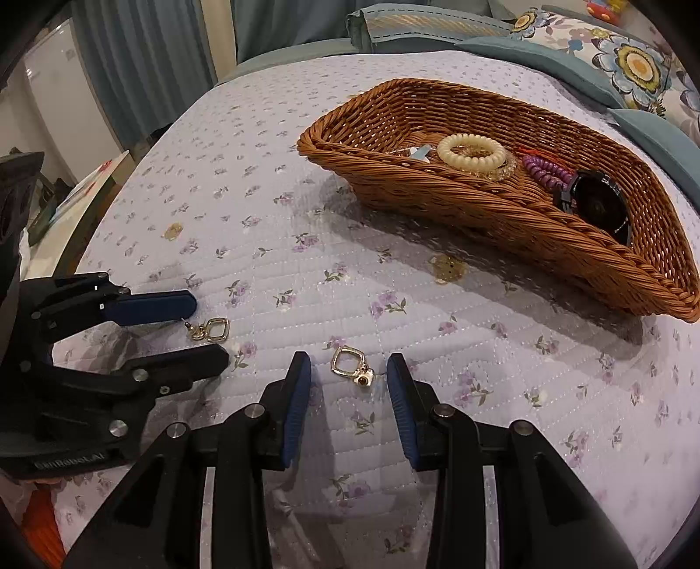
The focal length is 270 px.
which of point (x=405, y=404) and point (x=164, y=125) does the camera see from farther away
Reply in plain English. Out of point (x=405, y=404) and point (x=164, y=125), the one further from the camera is point (x=164, y=125).
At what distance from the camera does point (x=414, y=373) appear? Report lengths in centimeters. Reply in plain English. The depth of point (x=414, y=373) is 12.0 centimeters.
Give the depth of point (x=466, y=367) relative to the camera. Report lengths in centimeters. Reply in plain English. The camera sees point (x=466, y=367) at a depth of 11.8 centimeters.
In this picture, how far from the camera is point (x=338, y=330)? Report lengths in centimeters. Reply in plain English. By my estimate, point (x=338, y=330) is 13.6 centimeters from the camera.
